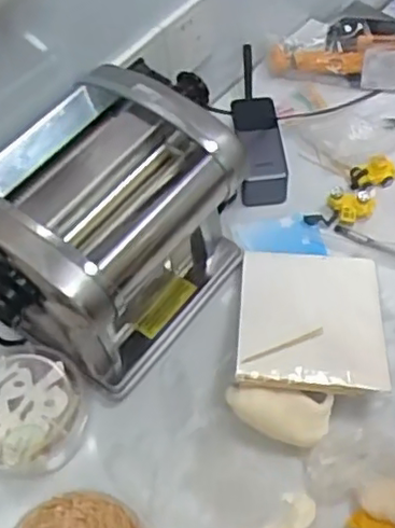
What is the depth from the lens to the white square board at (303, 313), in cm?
71.3
